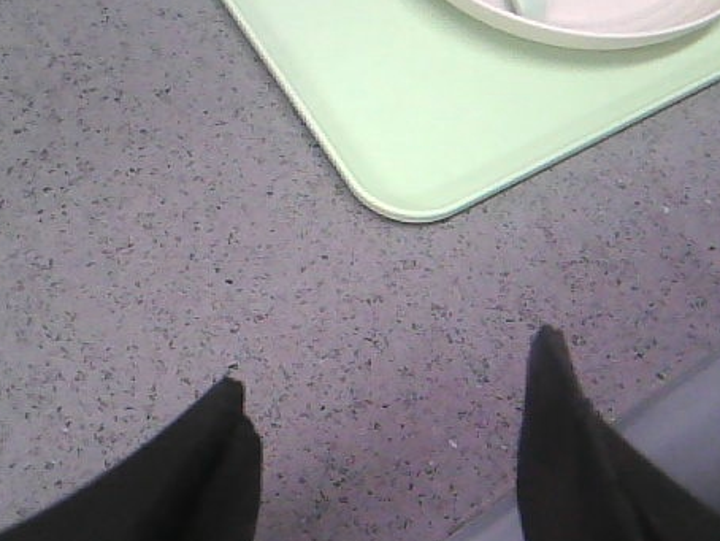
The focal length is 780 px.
What depth would a depth sensor at the camera report for the spot at pixel column 370, row 37? 15.4 inches
Which of the spot at pixel column 159, row 105 and the spot at pixel column 121, row 479 is at the greater distance from the camera? the spot at pixel column 159, row 105
how far is the spot at pixel column 121, row 479 from the spot at pixel column 305, row 267 in real life 9.7 inches
What's the range from the camera to the spot at pixel column 585, row 64? 15.5 inches
State how much farther from the camera the spot at pixel column 663, row 127 is than the spot at pixel column 660, row 530. 12.0 inches
